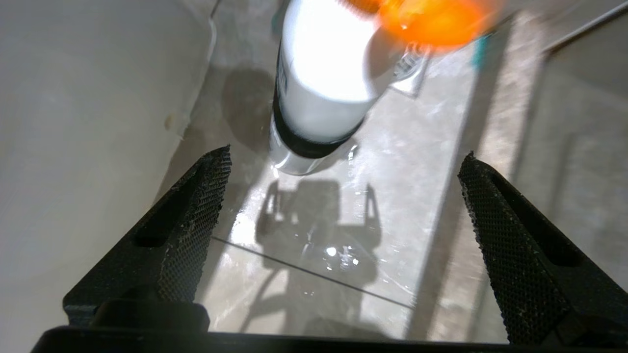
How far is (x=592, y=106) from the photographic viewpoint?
0.416 m

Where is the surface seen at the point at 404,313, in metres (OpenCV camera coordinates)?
(0.104, 0.159, 0.363)

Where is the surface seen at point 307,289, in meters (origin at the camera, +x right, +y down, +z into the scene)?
(-0.008, 0.124, 0.348)

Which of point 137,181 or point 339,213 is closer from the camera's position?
point 137,181

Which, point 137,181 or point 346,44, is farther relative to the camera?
point 137,181

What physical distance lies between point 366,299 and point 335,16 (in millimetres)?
319

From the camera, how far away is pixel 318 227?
358 mm

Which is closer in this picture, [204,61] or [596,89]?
[204,61]

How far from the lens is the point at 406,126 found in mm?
395

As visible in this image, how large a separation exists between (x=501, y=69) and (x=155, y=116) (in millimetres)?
383

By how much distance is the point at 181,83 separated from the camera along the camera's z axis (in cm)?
30.9

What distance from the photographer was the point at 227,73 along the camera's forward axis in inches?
14.15

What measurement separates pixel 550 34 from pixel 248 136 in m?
0.378

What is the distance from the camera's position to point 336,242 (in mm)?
360

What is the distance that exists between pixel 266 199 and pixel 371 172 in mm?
129

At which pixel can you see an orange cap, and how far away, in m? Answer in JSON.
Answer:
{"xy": [431, 22], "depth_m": 0.087}

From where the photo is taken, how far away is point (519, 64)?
370 millimetres

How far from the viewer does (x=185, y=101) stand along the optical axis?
1.071 feet
